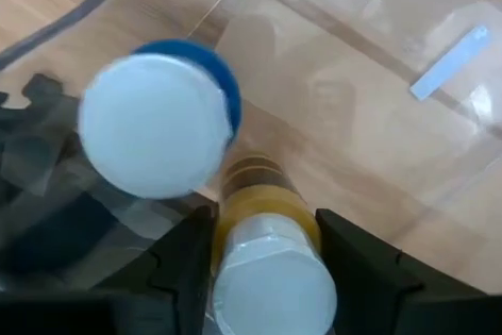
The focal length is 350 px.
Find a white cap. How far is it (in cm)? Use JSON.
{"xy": [274, 295], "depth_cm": 7.3}
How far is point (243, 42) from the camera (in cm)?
15.3
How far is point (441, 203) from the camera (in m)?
0.177
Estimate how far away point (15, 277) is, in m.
0.181
